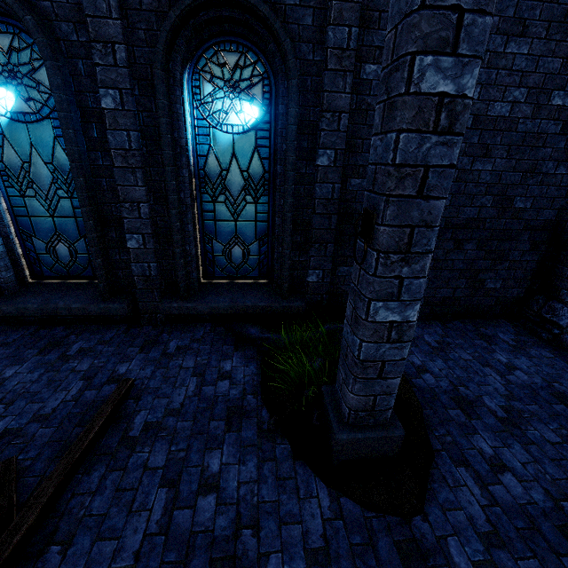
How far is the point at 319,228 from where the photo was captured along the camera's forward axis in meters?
4.76

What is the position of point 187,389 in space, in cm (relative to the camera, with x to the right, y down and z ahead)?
(-130, 142, 383)

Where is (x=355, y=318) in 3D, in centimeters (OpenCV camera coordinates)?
(63, 30, 250)

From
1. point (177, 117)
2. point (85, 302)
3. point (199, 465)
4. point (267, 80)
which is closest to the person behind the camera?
point (199, 465)

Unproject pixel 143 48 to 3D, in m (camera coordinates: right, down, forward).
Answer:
(-1.81, -3.04, 3.66)

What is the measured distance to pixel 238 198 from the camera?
489 centimetres

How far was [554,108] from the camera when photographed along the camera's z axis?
4414mm

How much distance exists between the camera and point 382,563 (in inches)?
88.3

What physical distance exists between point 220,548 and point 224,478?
546 millimetres

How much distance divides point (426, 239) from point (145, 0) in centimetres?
440

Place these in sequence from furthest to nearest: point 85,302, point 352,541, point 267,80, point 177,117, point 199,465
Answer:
point 85,302
point 267,80
point 177,117
point 199,465
point 352,541

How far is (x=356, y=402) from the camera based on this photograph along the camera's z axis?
2.69 metres

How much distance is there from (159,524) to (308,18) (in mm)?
5820

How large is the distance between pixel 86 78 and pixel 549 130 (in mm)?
6892

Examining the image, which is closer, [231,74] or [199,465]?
[199,465]

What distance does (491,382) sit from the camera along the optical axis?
13.7ft

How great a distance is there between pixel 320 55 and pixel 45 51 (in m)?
3.39

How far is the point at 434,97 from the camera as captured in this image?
1.71m

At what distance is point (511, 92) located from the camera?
14.0ft

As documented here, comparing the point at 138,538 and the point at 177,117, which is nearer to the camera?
the point at 138,538

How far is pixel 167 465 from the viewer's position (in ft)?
9.44

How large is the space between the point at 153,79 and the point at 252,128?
1.45 metres

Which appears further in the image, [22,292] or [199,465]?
[22,292]
